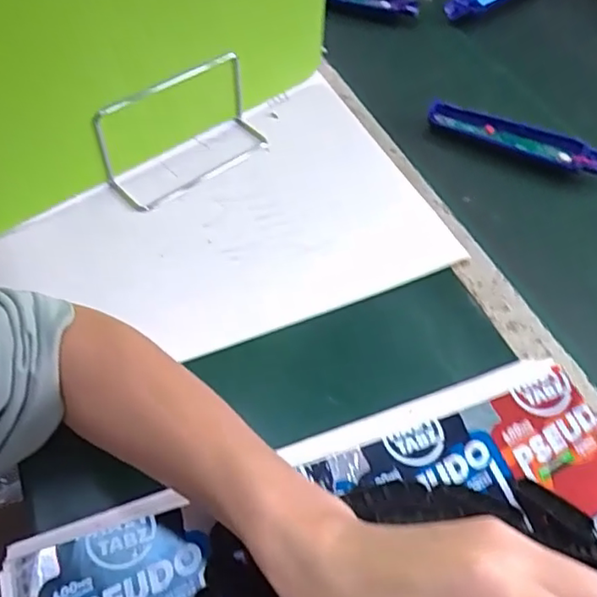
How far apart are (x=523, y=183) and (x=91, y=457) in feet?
1.472

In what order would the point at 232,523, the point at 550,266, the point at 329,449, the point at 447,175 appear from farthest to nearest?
the point at 447,175, the point at 550,266, the point at 329,449, the point at 232,523

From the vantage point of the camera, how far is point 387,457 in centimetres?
39.9

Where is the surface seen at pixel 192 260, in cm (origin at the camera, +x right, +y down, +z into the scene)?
(-8.9, -3.2, 51.6)

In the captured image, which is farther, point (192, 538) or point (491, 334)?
point (491, 334)

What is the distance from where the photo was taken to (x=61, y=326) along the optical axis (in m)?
0.366

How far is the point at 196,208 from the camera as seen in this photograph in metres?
0.555

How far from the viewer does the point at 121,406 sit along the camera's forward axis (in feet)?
1.112

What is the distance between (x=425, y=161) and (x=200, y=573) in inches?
17.58

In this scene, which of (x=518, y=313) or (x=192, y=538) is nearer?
(x=192, y=538)

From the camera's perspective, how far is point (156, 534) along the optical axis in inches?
14.46

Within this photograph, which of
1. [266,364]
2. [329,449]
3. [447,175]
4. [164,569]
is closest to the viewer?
[164,569]

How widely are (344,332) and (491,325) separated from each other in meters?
0.113

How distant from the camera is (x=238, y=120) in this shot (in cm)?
62.5

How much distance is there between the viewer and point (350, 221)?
1.728 ft

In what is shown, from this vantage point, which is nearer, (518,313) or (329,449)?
(329,449)

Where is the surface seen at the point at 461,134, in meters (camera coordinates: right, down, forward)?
(0.165, -0.167, 0.622)

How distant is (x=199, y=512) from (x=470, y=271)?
0.284 m

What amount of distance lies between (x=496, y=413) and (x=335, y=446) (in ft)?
0.367

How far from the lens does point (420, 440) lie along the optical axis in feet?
1.330

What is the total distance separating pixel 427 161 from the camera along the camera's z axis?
2.057ft

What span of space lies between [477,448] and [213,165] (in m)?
0.358

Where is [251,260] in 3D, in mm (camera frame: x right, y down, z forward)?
(-39, -31, 513)
